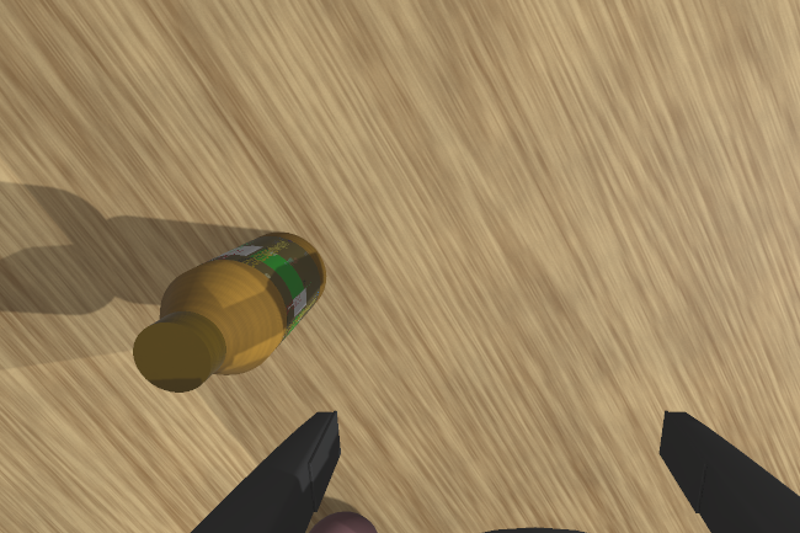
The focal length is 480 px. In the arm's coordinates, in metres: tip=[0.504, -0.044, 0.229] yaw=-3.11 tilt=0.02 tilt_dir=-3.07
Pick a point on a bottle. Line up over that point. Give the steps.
Bottle: at (230, 312)
Where the gripper would land: (477, 288)
Error right in the image ≈ -0.110 m
Error up in the image ≈ 0.022 m, ignoring height (the point only appears below the landing spot because of the viewpoint)
Image right, in the arm's axes = (cos(yaw), sin(yaw)) = (cos(-3.11), sin(-3.11)) = (-1.000, -0.032)
Image up, in the arm's axes = (-sin(yaw), cos(yaw)) = (0.032, -1.000)
Move = error right × image right + error up × image up = -0.110 × (-1.000, -0.032) + 0.022 × (0.032, -1.000) = (0.111, -0.018) m
Goal = tip + move = (0.504, -0.044) + (0.111, -0.018) = (0.615, -0.062) m
Distance to move = √(0.111² + (-0.018)²) = 0.112 m
Lined up already (within 0.02 m)? 0.112 ≥ 0.02, so no
